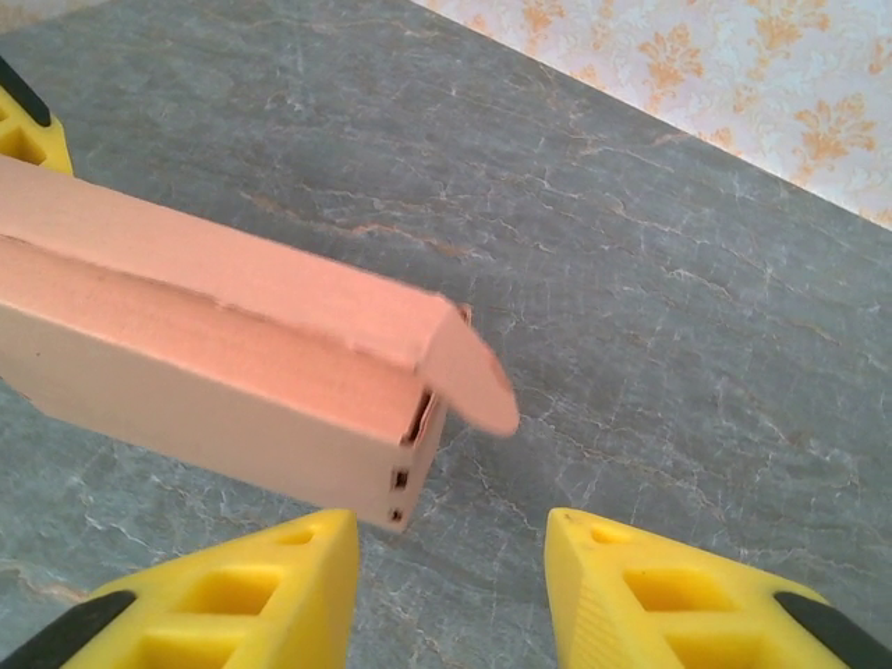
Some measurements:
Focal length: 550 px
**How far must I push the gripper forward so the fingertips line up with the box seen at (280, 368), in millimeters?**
46 millimeters

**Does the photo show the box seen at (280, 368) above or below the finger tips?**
above

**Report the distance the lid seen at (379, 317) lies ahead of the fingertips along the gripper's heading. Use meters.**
0.050 meters

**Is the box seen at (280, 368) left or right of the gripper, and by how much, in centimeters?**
4.2 centimeters left

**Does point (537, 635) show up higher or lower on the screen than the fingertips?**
lower

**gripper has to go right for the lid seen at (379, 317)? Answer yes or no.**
no

